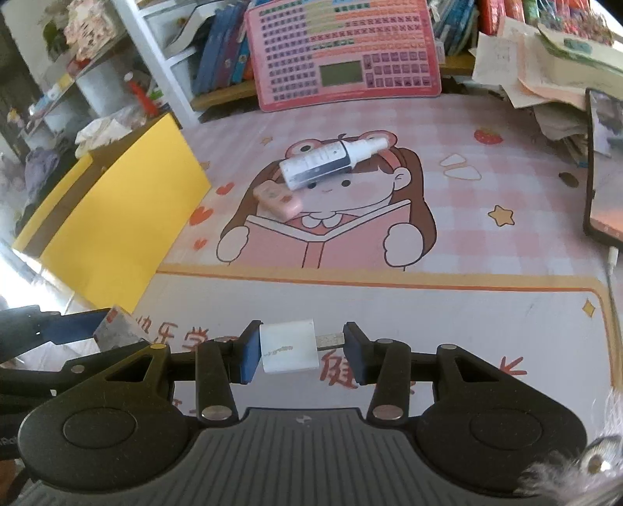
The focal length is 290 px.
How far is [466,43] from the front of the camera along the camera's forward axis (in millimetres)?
344

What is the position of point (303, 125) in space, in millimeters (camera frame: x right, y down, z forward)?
(5, -200, 402)

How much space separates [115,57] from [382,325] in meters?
1.130

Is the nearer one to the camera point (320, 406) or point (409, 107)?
point (320, 406)

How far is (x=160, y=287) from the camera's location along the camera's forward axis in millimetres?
278

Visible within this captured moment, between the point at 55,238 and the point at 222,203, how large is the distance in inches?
7.75

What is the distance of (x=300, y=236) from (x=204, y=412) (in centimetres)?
21.3

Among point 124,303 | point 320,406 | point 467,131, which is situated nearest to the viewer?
point 320,406

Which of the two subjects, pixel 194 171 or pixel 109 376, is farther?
pixel 194 171

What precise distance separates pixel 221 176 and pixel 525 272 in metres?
0.365

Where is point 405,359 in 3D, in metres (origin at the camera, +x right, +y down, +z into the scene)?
(0.032, 0.031, 0.083)

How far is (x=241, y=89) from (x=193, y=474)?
0.624m

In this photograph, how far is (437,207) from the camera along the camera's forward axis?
234 millimetres

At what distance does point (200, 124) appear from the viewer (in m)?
0.565

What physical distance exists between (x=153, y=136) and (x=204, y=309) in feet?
0.640

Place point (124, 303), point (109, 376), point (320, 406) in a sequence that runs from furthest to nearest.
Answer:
point (124, 303), point (320, 406), point (109, 376)

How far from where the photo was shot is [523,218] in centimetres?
19.8

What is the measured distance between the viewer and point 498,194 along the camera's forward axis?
0.727 ft

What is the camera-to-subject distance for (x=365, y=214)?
254 millimetres

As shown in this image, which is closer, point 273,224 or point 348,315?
point 348,315

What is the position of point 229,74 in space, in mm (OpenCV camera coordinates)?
(-156, -408, 537)

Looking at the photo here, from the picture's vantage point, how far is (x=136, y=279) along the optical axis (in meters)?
0.271

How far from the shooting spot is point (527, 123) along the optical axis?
0.888 ft
